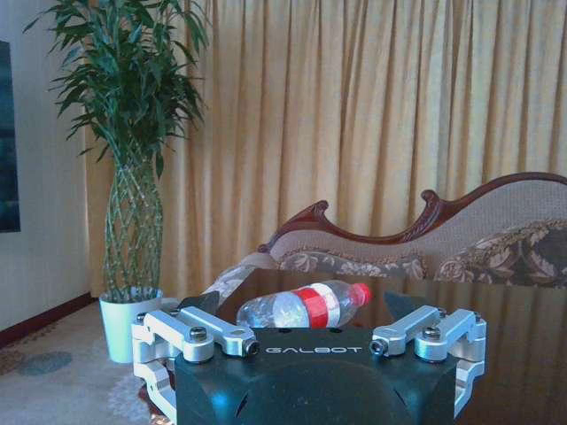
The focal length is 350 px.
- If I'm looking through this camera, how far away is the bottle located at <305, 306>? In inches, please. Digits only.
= 15.9
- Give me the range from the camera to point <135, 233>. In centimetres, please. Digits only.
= 201.0
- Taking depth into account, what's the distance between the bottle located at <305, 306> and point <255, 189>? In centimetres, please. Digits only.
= 210.4
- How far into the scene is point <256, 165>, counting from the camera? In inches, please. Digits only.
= 96.3
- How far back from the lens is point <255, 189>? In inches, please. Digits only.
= 97.4
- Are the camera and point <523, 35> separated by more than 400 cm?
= no
